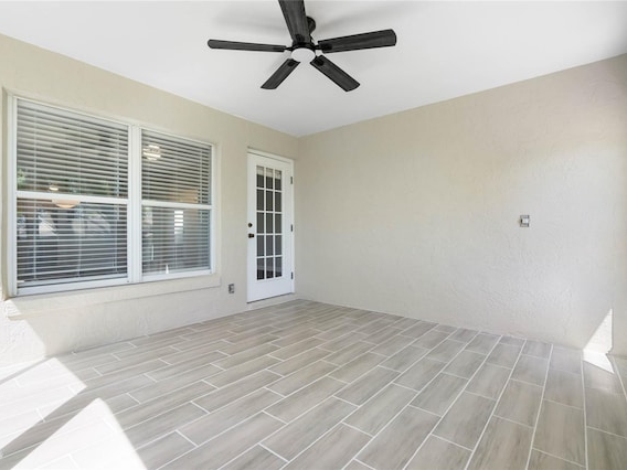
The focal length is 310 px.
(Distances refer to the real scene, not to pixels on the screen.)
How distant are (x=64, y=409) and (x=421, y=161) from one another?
13.3 ft

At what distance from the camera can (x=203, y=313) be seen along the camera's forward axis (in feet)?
12.8

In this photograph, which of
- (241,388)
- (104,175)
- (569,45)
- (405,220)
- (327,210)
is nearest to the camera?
(241,388)

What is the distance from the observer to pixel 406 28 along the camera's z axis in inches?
95.2

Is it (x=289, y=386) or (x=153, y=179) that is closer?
(x=289, y=386)

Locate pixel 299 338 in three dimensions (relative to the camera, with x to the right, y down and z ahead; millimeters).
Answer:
(-145, 1094, 3261)

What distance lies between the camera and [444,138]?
3.72 meters

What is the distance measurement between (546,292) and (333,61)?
3104 millimetres

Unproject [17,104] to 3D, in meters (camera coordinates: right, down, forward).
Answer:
(-2.61, -1.15, 2.73)

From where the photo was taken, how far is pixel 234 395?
211cm

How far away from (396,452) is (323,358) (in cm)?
122

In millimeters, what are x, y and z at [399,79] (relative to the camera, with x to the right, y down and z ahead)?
(904, -1637, 3235)

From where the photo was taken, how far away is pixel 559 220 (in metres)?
3.02

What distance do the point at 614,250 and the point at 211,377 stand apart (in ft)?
12.1

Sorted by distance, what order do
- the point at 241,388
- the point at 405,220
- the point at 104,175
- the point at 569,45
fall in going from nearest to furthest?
the point at 241,388 → the point at 569,45 → the point at 104,175 → the point at 405,220

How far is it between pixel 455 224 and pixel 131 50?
12.3 feet

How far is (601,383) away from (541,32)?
2.76 m

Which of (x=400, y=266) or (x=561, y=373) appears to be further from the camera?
(x=400, y=266)

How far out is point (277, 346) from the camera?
3.01 m

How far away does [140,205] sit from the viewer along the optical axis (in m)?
3.45

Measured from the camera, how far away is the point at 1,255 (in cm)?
255

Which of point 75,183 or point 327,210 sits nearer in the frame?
point 75,183

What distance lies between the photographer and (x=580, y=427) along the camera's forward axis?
5.77 feet
